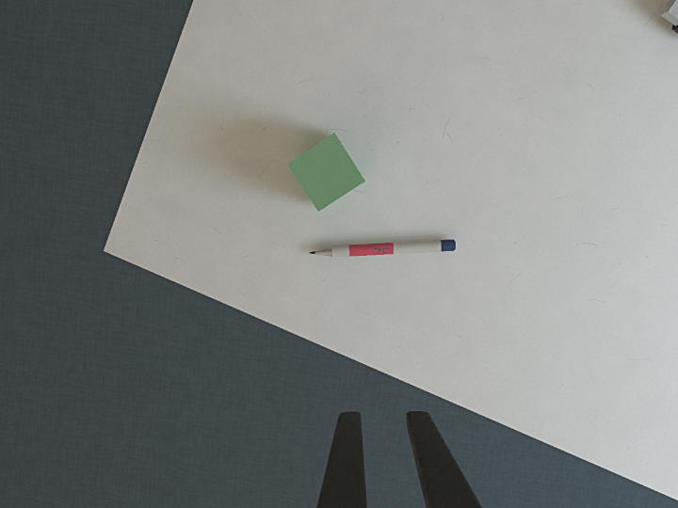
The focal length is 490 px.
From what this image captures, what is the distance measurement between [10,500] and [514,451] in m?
0.39

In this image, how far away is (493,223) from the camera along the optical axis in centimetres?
33.8

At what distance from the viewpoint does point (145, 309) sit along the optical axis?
0.36 meters

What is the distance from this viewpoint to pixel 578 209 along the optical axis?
335 millimetres

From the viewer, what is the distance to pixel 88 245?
13.82 inches

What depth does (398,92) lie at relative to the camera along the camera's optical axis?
325 millimetres

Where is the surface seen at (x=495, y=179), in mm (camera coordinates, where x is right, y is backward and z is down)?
(105, -333, -50)

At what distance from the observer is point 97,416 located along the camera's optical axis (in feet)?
1.23

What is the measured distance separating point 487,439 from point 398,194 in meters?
0.20

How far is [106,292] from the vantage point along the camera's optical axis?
0.36 metres

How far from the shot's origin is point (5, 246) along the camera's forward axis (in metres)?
0.35

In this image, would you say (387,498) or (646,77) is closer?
(646,77)

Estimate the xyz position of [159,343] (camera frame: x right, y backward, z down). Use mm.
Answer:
(-132, -363, 66)

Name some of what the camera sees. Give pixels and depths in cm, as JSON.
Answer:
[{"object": "pen", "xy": [388, 248], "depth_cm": 33.6}, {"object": "cube", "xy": [326, 172], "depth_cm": 30.2}]

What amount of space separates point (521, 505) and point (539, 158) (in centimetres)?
26.0

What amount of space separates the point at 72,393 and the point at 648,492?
439 millimetres

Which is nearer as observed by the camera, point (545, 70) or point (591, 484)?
point (545, 70)
